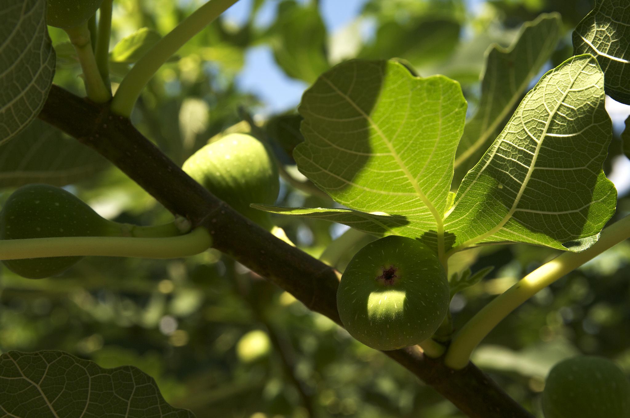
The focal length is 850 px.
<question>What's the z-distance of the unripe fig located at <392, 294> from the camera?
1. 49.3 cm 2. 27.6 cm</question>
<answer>2</answer>
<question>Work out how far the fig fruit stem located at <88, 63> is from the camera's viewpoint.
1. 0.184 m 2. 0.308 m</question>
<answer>2</answer>
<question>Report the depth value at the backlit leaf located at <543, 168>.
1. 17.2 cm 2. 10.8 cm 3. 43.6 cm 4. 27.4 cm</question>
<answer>4</answer>
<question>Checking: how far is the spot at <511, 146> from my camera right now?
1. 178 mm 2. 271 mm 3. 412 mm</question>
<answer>2</answer>
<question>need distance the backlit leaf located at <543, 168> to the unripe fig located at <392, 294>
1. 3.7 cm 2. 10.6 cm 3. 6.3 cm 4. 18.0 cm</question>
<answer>3</answer>
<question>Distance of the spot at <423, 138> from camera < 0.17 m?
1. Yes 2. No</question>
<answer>2</answer>
